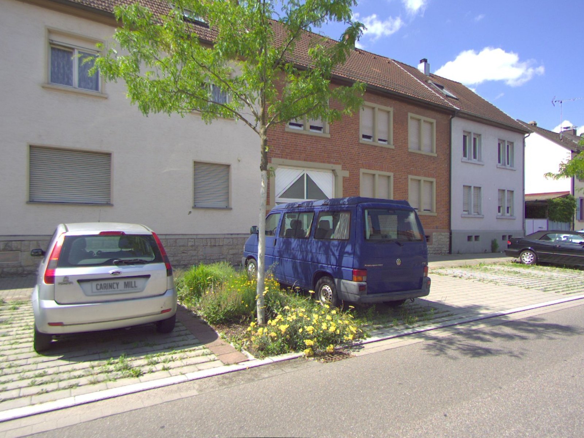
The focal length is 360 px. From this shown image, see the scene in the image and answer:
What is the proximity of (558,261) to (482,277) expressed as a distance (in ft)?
24.1

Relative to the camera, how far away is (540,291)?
890 centimetres

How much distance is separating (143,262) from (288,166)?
10.2 meters

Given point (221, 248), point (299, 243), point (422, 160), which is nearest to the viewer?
point (299, 243)

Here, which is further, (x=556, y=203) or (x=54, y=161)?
(x=556, y=203)

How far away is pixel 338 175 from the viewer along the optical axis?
15237mm

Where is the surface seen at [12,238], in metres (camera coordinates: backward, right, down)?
(-8.84, -7.19, 0.47)

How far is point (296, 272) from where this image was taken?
6942mm

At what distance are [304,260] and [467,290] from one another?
4.42 m

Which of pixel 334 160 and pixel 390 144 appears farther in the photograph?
pixel 390 144

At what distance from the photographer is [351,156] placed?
51.2ft

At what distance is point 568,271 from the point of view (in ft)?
41.1

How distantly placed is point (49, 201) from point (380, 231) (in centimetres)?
857

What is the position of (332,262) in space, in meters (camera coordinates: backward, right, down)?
(-6.09, 0.67, 0.70)

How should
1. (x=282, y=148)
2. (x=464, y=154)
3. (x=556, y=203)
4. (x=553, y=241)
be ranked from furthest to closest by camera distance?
1. (x=556, y=203)
2. (x=464, y=154)
3. (x=553, y=241)
4. (x=282, y=148)

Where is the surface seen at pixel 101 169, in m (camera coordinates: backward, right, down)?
(-10.18, -5.56, -1.39)

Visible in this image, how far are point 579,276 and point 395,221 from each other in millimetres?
8169

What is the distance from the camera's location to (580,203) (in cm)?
2946

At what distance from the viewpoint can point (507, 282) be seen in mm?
9954

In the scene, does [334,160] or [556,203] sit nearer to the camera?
[334,160]

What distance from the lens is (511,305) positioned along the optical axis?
23.9ft

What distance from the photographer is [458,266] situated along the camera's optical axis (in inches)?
521

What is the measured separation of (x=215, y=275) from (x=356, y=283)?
9.27 ft
